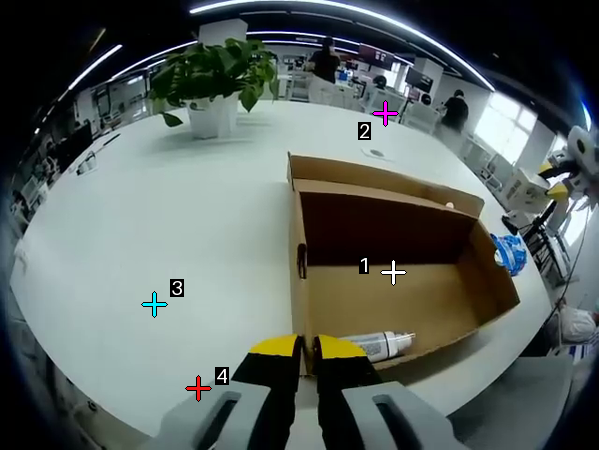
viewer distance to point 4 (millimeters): 132
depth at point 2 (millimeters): 2026
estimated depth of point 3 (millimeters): 173
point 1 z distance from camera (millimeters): 248
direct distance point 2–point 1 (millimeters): 2650
